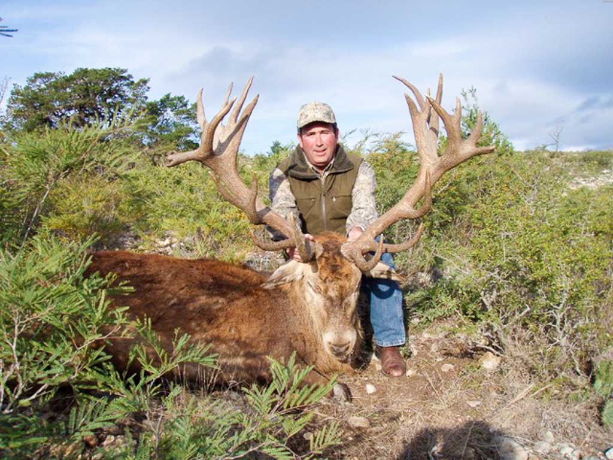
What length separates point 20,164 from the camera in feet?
10.6

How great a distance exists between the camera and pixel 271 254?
22.9 feet

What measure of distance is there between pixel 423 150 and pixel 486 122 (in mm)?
5720

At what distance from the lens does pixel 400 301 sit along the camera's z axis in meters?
4.96

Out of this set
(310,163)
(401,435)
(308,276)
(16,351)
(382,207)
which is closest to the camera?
(16,351)

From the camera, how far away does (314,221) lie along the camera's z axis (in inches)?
225

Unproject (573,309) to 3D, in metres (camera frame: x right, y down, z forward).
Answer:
(2.35, 0.70, 4.05)

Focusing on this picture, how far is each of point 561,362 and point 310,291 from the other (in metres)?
2.22

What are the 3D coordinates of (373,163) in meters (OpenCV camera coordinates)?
(1.16, -1.15, 8.01)

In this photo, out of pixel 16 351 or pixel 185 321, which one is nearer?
pixel 16 351

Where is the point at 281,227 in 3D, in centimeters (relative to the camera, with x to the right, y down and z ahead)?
(-26, -3, 466)

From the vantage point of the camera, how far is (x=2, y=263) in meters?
2.10

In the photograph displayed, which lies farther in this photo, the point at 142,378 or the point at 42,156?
the point at 42,156

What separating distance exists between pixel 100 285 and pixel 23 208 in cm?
264

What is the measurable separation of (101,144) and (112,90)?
19395mm

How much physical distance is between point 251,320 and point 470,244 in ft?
12.1

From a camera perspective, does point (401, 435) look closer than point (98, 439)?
No

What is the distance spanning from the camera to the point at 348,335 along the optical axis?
13.7ft

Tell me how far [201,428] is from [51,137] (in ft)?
7.35

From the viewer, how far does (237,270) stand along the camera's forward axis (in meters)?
4.79

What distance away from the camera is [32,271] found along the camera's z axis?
2.00m

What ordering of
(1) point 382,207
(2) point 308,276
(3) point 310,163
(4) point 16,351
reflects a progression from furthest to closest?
(1) point 382,207
(3) point 310,163
(2) point 308,276
(4) point 16,351

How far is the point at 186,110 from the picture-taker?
2227cm
